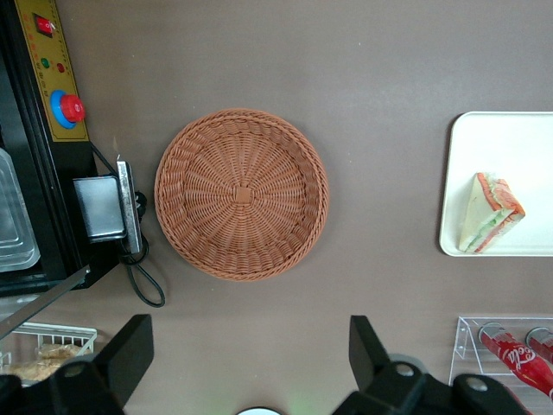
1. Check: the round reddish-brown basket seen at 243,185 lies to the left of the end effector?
yes
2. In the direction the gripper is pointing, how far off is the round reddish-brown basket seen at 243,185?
Looks like 44 cm.
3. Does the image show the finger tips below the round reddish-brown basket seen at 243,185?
Yes.
